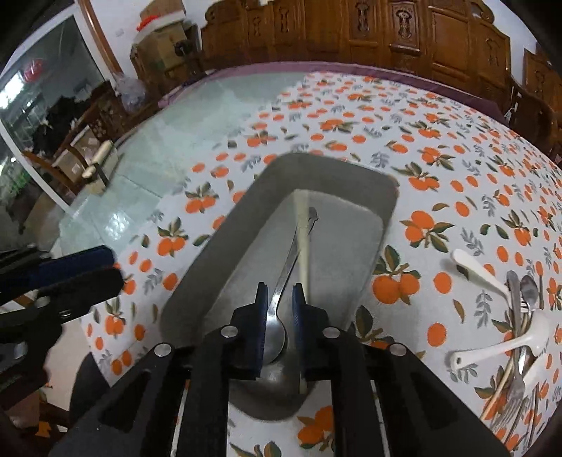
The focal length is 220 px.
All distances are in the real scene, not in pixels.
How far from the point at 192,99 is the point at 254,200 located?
644 mm

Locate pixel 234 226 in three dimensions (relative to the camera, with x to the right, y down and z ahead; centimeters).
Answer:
(-4.0, -0.9, 18.5)

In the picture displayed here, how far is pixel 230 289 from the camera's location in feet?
0.65

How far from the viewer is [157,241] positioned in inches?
10.08

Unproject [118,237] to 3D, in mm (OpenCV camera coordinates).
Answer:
(-275, 0, 294)

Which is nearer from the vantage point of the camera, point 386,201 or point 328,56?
point 386,201

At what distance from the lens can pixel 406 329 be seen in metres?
0.14

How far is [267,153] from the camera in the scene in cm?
29.9

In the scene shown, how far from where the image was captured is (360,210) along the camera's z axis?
0.21 metres

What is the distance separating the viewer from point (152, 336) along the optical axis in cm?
18.6

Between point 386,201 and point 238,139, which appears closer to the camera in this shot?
point 386,201

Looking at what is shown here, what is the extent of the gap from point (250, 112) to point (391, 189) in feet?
1.19

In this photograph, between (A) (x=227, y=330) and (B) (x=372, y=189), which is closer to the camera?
(A) (x=227, y=330)

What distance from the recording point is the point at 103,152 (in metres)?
0.40

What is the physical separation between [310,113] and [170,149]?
30.3cm

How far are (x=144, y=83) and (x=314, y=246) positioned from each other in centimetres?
190.6

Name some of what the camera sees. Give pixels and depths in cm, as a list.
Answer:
- grey metal tray (327, 165): 19.9 cm
- metal spoon (288, 260): 20.0 cm
- wooden chopstick (304, 246): 20.4 cm

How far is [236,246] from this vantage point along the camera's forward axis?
19.9cm
